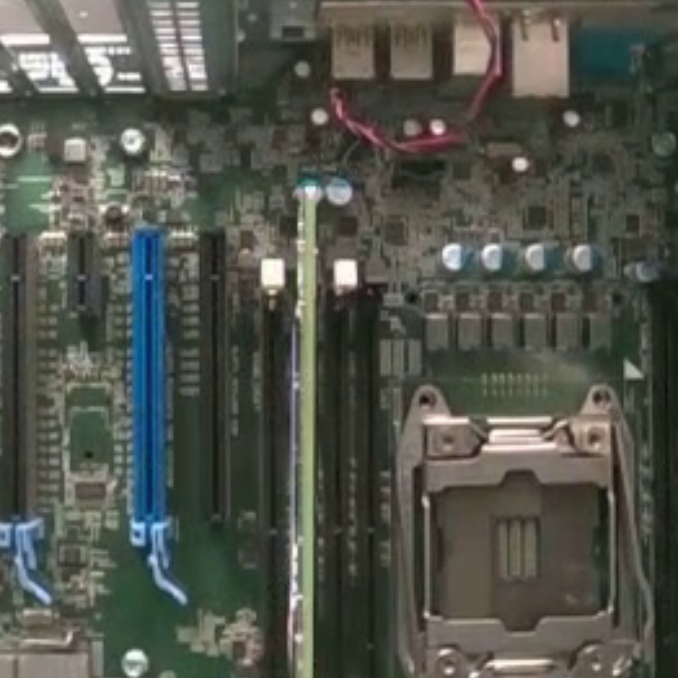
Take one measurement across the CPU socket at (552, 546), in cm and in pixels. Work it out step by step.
Real size ≈ 7.9 cm
Endpoints: (394, 549), (640, 545)
Apparent size = √((640 - 394)² + (549 - 545)²) = 246 px
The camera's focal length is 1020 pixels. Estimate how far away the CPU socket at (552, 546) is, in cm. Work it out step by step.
Distance = focal length · real size / apparent size = 1020 · 7.9 / 246 = 32.8 cm
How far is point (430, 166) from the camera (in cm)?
31.8
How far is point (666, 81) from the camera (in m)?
0.328
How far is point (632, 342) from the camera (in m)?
0.326
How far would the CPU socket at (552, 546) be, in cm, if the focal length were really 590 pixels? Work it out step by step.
Distance = focal length · real size / apparent size = 590 · 7.9 / 246 = 18.9 cm
